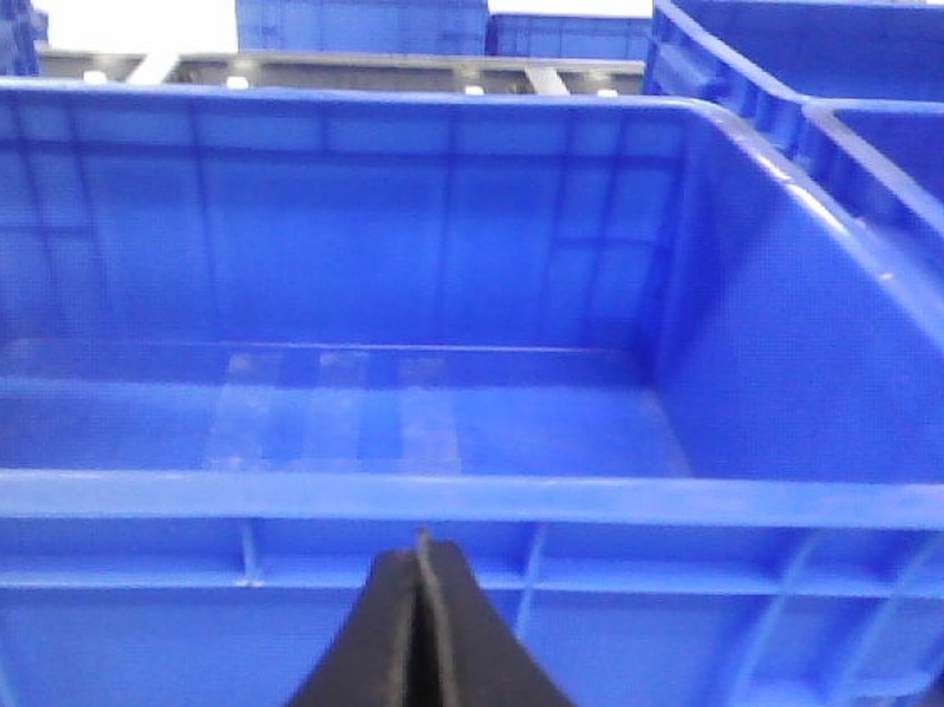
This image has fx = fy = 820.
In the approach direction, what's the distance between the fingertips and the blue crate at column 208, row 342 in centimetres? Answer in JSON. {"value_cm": 37.8}
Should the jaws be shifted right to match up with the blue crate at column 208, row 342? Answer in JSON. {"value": false}
